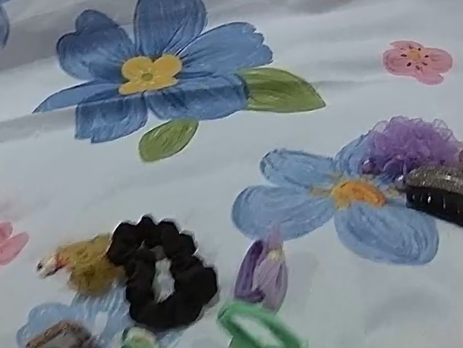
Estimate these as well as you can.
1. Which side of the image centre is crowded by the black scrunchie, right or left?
left
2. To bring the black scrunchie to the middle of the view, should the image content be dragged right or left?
right
